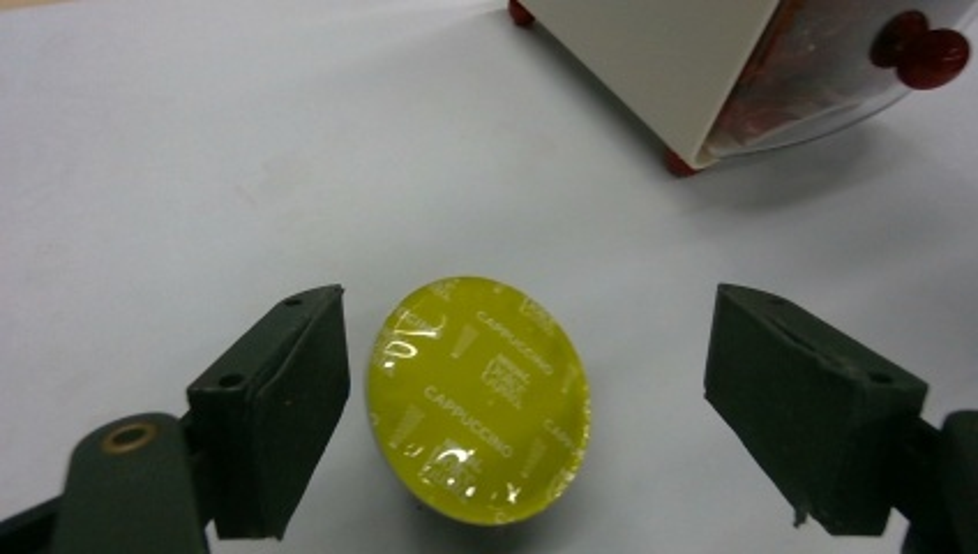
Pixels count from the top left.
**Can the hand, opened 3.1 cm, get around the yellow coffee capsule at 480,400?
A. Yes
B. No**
B.

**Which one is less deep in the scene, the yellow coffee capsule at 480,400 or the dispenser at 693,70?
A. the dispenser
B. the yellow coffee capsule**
B.

